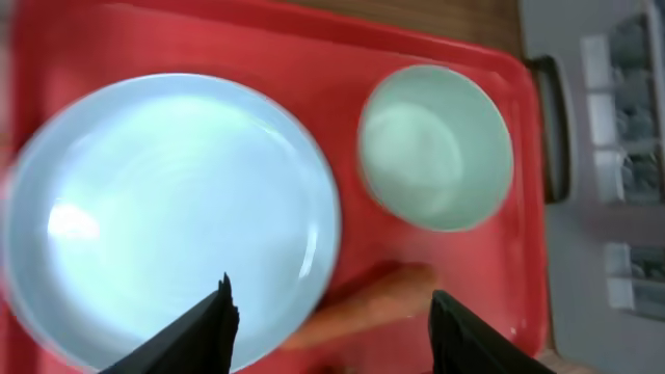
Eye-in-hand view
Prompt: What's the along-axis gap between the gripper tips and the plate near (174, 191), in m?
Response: 0.120 m

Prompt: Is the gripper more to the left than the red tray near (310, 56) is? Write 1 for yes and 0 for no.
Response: 0

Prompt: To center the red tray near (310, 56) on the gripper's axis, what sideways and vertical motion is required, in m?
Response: 0.018 m to the left, then 0.049 m up

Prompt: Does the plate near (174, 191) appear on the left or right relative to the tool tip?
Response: Left

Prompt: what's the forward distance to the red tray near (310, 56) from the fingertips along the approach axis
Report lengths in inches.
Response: 8.0 in

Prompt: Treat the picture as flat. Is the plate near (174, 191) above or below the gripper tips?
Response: Above

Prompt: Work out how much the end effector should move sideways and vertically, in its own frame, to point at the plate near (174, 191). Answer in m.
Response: 0.101 m to the left, then 0.024 m down

